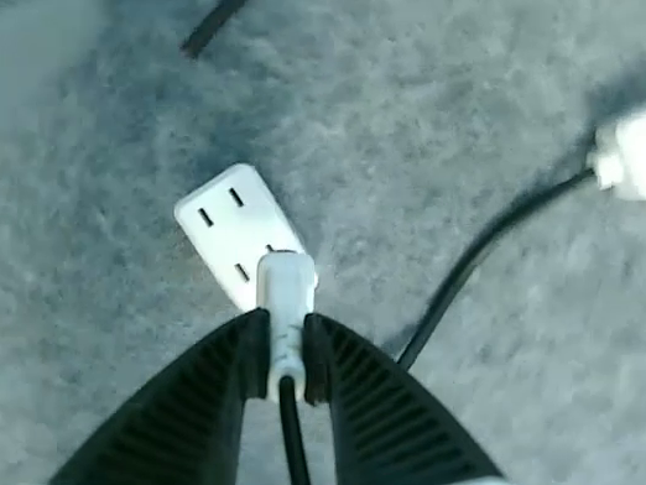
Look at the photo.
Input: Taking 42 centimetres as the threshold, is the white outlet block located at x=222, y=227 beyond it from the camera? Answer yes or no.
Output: No.
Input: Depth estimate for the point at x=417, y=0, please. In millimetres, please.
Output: 195 millimetres.
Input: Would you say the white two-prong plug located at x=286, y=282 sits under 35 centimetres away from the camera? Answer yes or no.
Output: Yes.
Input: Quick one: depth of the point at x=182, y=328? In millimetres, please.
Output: 204 millimetres.
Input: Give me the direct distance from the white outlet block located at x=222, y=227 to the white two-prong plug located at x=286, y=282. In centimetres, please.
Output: 5.6 centimetres.
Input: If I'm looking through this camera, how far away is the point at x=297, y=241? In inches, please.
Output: 7.5 inches.
